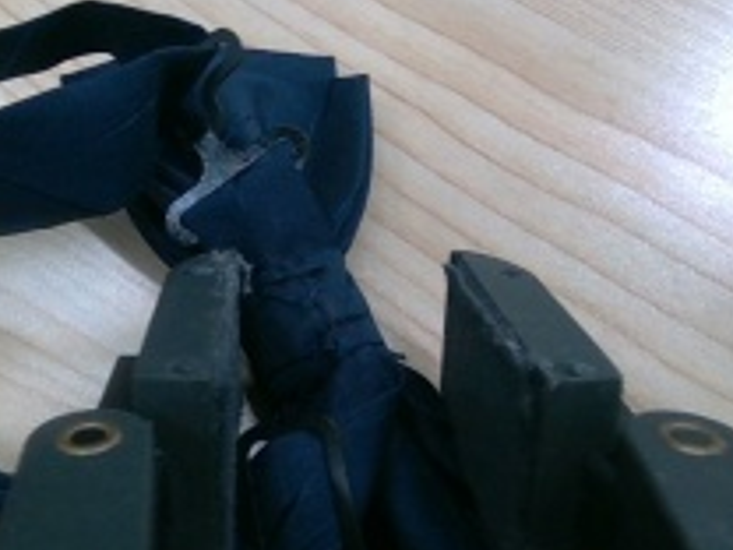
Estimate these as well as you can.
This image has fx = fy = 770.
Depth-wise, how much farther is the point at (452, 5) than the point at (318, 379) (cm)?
~6.8 centimetres
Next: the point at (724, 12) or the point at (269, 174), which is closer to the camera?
The point at (269, 174)
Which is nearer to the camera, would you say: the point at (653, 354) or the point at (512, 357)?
The point at (512, 357)
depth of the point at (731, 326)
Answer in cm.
~12.9 centimetres
